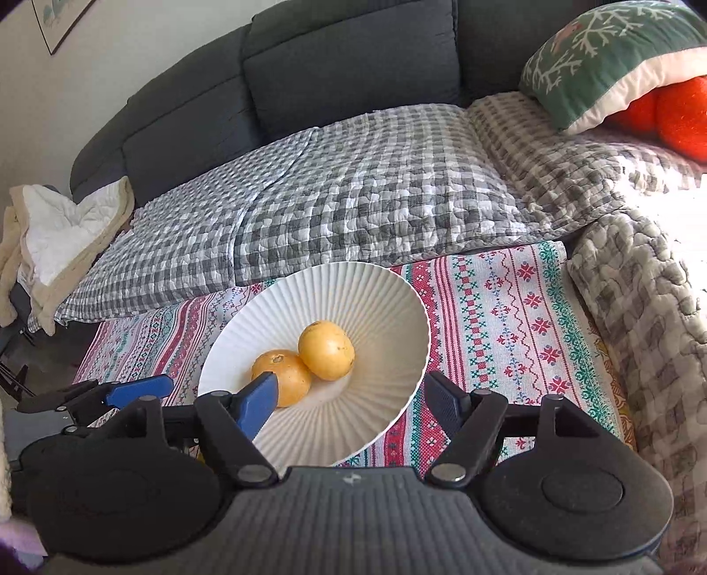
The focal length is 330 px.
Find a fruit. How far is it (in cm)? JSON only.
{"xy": [325, 346], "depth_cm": 24.9}
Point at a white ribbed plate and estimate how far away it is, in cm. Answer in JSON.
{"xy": [342, 416], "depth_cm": 23.6}
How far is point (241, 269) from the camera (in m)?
0.42
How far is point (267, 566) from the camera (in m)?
0.03
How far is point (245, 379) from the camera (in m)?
0.29
